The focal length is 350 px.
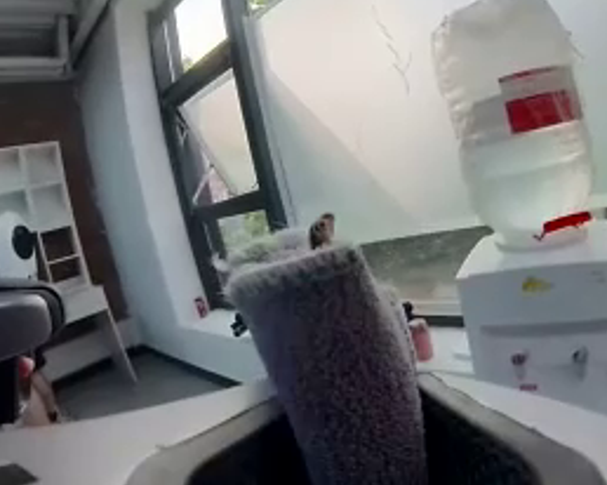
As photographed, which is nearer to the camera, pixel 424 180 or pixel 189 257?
pixel 424 180

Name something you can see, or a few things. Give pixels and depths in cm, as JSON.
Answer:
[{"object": "cloth", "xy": [325, 314], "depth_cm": 6.9}, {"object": "dispenser", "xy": [547, 314], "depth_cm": 52.1}]

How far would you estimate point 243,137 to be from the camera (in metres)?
2.045

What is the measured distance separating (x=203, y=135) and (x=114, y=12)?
112.7cm

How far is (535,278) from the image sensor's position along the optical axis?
0.520m

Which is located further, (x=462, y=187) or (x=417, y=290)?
(x=417, y=290)

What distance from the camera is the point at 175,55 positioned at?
2.319 meters

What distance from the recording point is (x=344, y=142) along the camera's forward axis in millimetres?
1537

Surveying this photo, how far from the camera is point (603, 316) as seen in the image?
0.462 meters

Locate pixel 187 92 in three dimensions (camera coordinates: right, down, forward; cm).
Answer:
(-79.2, -96.1, 222.4)

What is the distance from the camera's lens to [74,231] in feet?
9.120

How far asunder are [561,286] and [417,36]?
1085mm

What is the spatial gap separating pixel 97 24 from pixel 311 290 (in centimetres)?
327.1

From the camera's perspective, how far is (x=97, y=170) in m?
2.910

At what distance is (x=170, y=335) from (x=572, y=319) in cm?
265.7

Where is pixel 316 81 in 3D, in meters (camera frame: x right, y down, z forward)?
(0.043, -0.743, 1.548)

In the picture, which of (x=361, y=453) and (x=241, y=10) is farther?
(x=241, y=10)

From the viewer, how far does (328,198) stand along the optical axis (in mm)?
1700
